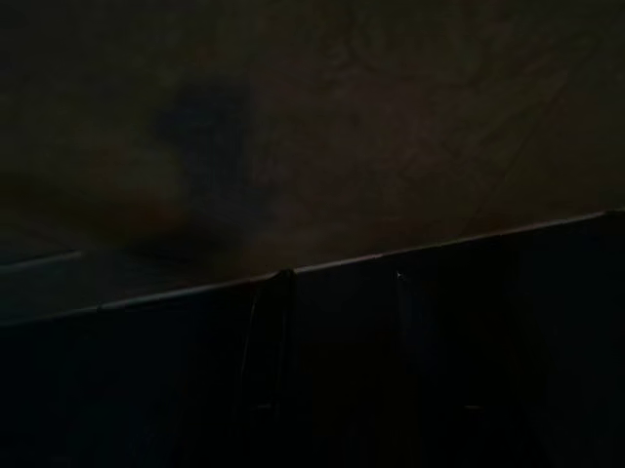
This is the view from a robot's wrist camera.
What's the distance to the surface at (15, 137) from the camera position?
Around 242 millimeters.
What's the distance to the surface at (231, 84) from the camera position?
Around 226 millimeters.
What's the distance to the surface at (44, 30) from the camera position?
Around 183 millimeters.
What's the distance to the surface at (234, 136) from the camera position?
Around 270 millimeters.
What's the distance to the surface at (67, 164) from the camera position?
Around 273 millimeters.
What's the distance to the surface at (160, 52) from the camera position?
Around 201 millimeters.
